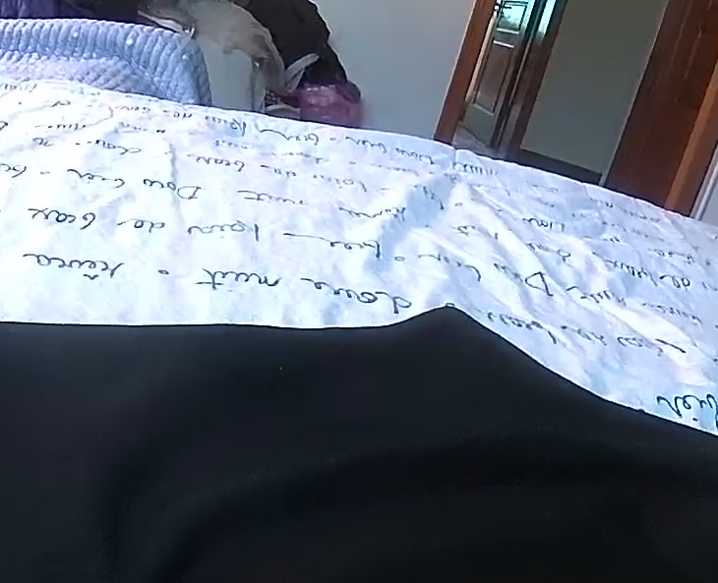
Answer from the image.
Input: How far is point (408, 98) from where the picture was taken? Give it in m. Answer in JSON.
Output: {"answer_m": 2.69}
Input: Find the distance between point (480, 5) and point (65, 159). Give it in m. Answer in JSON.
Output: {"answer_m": 2.45}
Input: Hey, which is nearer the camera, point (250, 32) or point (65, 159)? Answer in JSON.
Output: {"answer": "point (65, 159)"}
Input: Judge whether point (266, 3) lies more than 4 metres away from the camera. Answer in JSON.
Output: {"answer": false}
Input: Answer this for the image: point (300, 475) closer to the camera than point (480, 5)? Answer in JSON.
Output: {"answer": true}
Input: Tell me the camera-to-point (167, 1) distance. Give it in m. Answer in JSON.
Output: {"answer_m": 2.03}
